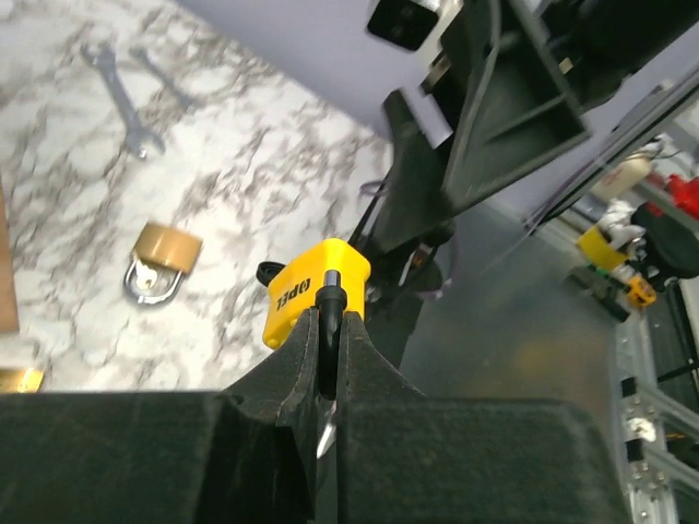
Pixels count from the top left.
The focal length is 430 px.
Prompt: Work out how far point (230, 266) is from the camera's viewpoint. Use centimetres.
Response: 52.8 cm.

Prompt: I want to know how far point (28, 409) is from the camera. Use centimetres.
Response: 3.4 cm.

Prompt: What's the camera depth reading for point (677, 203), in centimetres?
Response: 117.0 cm.

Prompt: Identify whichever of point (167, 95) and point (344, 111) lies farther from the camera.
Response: Point (344, 111).

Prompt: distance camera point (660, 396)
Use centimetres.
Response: 69.2 cm.

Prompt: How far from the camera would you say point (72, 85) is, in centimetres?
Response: 57.4 cm.

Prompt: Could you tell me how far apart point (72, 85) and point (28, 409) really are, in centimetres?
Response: 69.6 cm.

